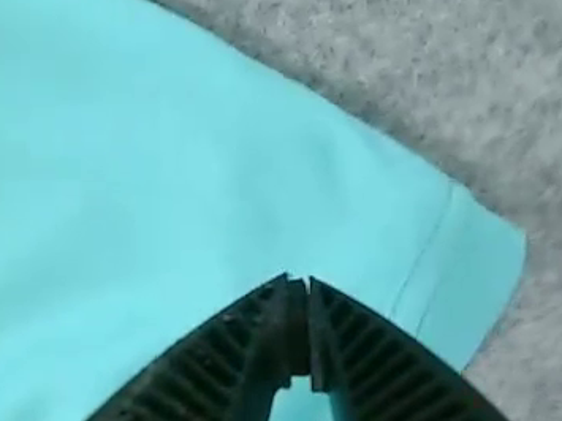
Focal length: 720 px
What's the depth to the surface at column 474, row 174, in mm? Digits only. 189
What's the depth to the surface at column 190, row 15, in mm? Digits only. 176
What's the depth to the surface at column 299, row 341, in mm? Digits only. 128
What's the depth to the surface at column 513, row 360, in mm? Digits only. 208
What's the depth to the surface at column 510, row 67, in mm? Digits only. 180
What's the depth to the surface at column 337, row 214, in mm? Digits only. 191
